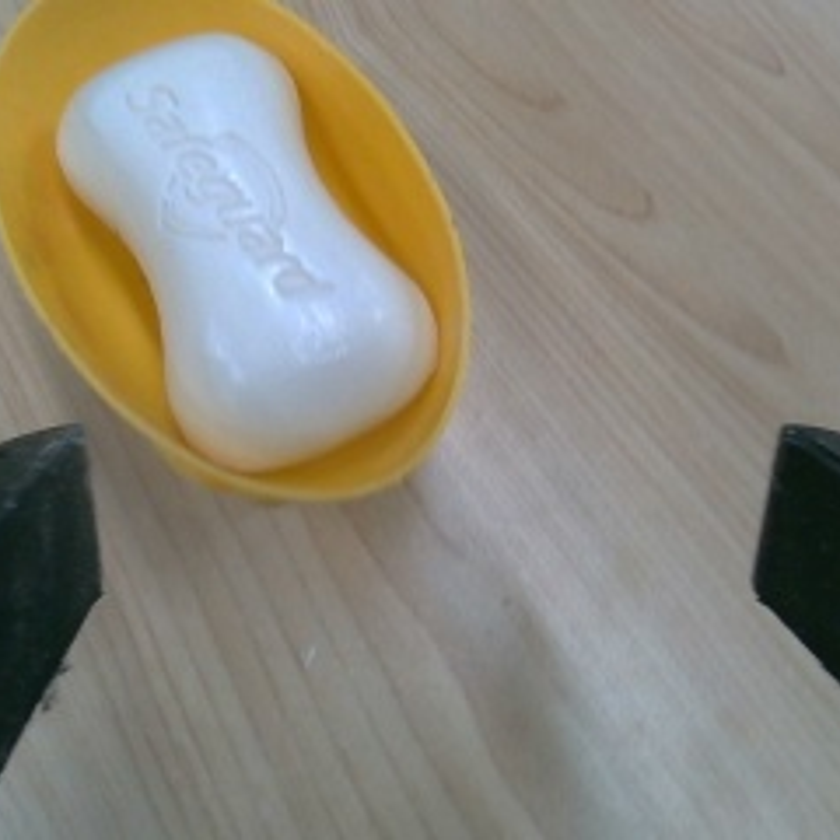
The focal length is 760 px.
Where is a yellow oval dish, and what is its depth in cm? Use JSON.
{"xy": [414, 246], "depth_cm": 15.3}
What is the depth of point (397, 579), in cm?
17.0
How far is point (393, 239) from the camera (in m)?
0.16
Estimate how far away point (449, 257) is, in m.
0.15
